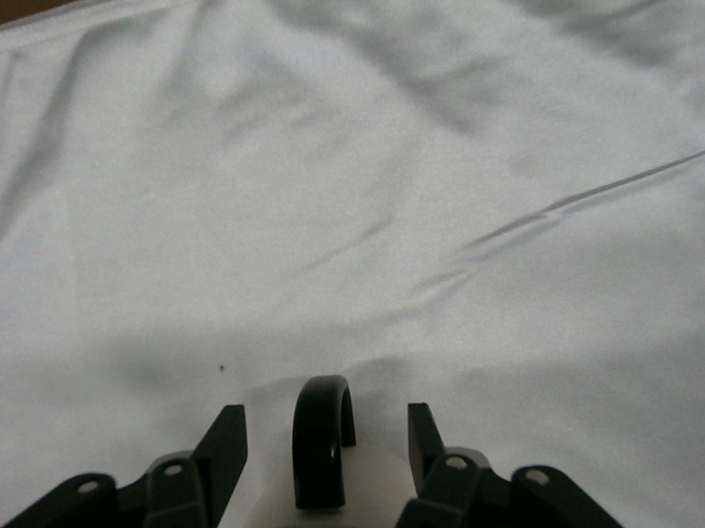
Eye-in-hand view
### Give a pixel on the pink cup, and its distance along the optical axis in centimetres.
no pink cup in view

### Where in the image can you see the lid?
no lid visible

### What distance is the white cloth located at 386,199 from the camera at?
20.8 cm

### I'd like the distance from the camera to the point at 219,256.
21.2 cm

